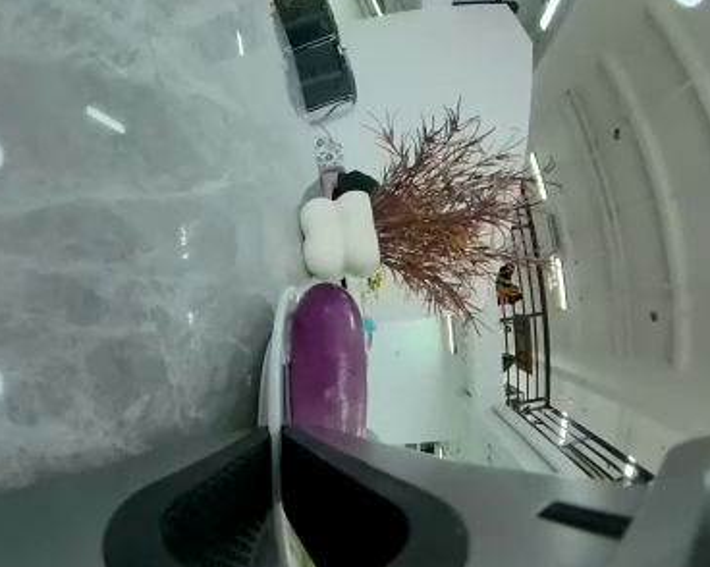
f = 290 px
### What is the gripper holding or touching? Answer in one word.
Plate

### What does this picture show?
A sideways view from a gripper holding the edge of a white plate with a purple eggplant on it, on a grey marbled surface in a bright room with a reddish feathery plant behind.

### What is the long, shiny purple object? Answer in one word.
Eggplant

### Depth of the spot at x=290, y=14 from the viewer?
2.4 m

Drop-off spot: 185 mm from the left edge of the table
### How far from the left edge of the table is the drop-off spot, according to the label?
The drop-off spot is 185 mm from the left edge of the table.

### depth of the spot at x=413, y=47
3.1 m

